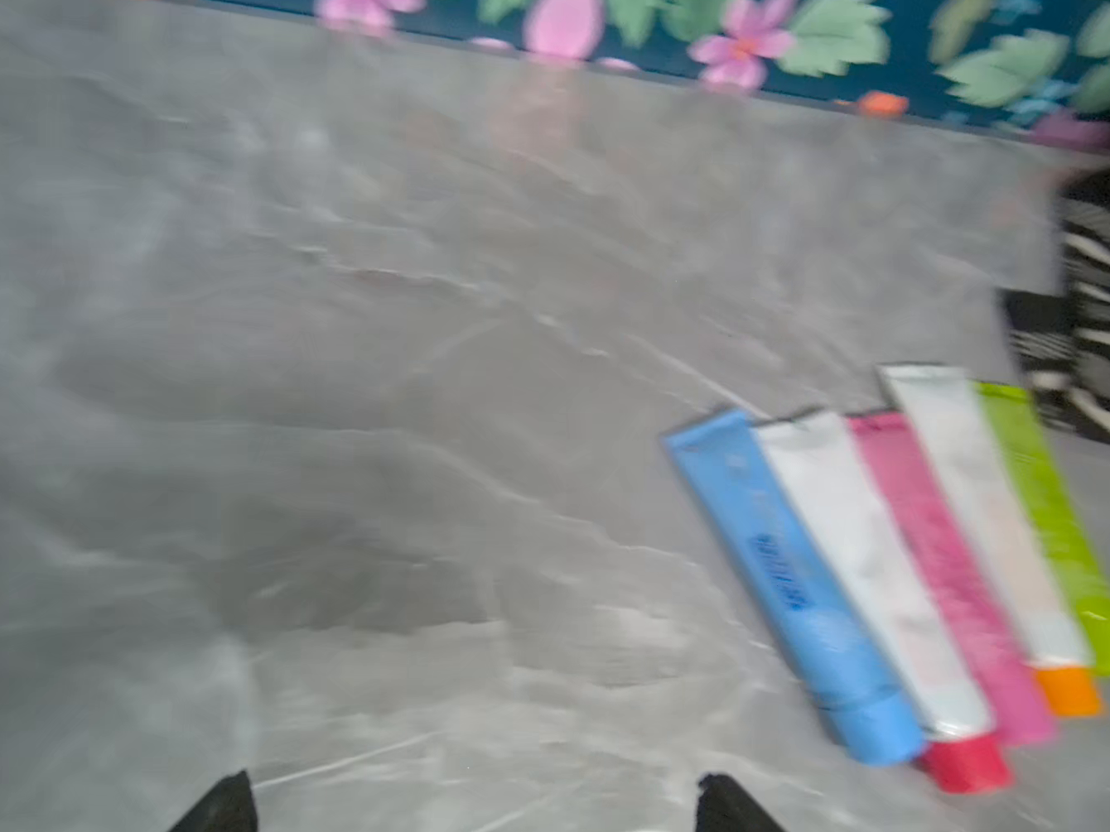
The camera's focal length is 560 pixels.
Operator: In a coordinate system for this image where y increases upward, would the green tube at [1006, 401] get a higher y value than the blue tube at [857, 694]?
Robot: yes
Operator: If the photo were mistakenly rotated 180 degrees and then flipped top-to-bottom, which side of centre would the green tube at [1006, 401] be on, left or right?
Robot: left
